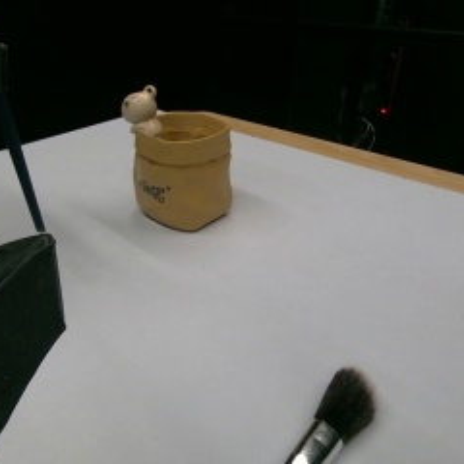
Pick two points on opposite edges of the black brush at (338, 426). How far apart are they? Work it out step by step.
Physical span ≈ 1.8 cm
Endpoints: (316, 414), (355, 436)
Span in the image = √((355 - 316)² + (436 - 414)²) = 45 px
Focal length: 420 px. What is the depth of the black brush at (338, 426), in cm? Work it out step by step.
Distance = focal length × physical span / span in the image = 420 × 1.8 / 45 = 16.8 cm
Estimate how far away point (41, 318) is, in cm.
8.0
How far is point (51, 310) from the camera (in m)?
0.084
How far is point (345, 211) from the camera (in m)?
0.365
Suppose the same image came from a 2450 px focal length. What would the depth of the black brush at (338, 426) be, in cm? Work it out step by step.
Distance = focal length × physical span / span in the image = 2450 × 1.8 / 45 = 98.0 cm
